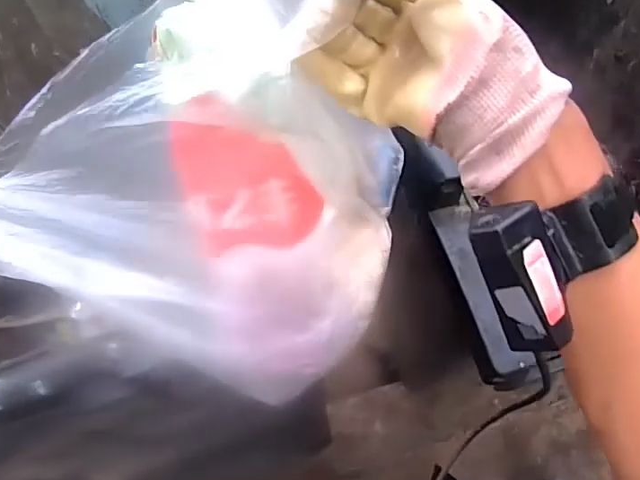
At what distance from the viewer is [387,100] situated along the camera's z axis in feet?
0.977

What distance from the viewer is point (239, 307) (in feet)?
1.174

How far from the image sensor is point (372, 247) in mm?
419

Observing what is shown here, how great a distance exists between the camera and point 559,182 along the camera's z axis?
0.813 ft

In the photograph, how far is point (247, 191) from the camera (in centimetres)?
36.0

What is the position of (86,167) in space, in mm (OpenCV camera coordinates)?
(-143, -51, 324)

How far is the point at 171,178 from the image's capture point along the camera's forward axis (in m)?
0.342

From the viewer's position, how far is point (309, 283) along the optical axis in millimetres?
370

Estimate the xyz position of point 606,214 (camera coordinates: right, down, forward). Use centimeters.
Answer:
(13.5, -1.9, 23.7)

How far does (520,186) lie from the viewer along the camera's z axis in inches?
9.90

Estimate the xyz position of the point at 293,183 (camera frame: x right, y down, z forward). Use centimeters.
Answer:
(-1.7, -3.8, 36.7)

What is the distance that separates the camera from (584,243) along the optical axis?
9.57 inches
